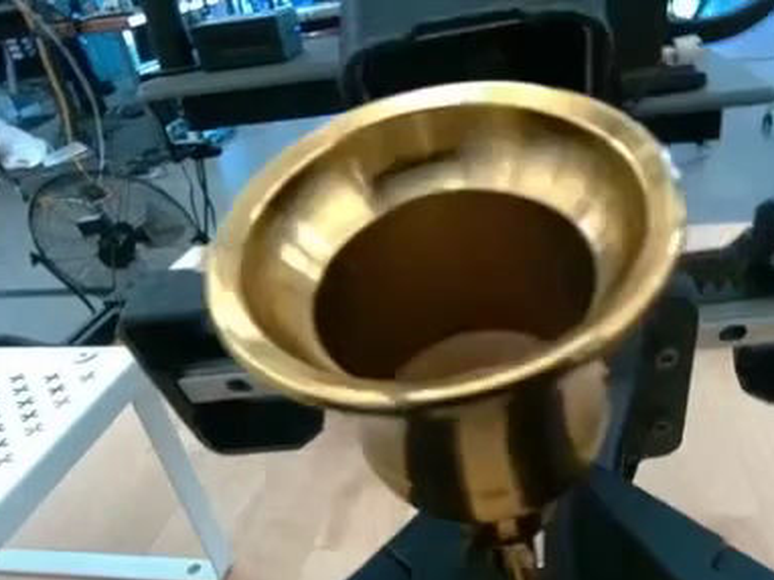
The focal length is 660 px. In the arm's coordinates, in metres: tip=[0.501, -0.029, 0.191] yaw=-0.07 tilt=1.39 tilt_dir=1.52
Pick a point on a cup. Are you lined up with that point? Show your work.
Cup: at (442, 284)
Spot straight below the gripper: (526, 486)
Gap right in the image ≈ -0.010 m
Gap up in the image ≈ -0.002 m
Image right, in the arm's axes = (cos(yaw), sin(yaw)) = (cos(-0.07), sin(-0.07)) = (0.998, -0.070)
Image up, in the arm's axes = (-sin(yaw), cos(yaw)) = (0.070, 0.998)
Move = gap right * image right + gap up * image up = -0.010 * (0.998, -0.070) + (-0.002) * (0.070, 0.998) = (-0.010, -0.001) m
New position = tip + move = (0.501, -0.029) + (-0.010, -0.001) = (0.491, -0.030) m
Distance to move = sqrt((-0.010)^2 + (-0.001)^2) = 0.010 m
Lined up (within 0.02 m)? 0.010 < 0.02, so yes
